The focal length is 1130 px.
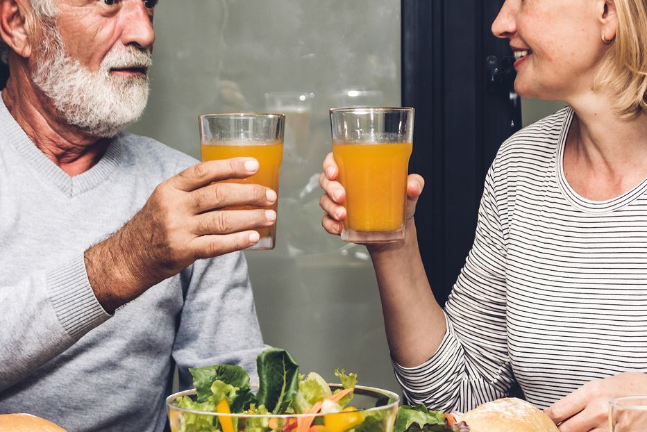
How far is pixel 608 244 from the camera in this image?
6.30ft

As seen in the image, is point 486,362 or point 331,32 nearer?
point 486,362

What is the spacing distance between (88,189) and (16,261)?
0.67 feet

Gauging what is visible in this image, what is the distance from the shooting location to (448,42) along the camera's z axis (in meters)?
2.65

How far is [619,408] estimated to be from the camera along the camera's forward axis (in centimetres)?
122

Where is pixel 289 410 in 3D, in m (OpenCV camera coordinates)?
(-0.04, 0.21, 1.23)

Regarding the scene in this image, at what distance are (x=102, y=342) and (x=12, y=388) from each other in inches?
6.8

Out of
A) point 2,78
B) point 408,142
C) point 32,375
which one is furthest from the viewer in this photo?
point 2,78

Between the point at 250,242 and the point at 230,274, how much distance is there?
0.67 metres

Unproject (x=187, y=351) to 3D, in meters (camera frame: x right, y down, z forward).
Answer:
(-0.25, 0.25, 2.11)

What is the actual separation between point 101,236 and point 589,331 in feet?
2.86

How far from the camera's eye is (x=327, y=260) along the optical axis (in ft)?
8.97

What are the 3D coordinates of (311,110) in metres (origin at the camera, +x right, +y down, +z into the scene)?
(-0.03, -0.25, 2.72)

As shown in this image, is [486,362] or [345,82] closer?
[486,362]

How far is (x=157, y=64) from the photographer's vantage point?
2.70 meters

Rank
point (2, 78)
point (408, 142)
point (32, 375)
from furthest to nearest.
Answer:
1. point (2, 78)
2. point (32, 375)
3. point (408, 142)

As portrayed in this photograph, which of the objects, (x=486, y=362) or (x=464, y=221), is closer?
(x=486, y=362)

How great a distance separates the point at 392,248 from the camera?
6.32 ft

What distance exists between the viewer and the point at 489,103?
2660 millimetres

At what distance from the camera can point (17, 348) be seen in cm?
162

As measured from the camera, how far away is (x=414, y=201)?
184cm

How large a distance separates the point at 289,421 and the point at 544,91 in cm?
105

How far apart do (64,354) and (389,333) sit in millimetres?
561
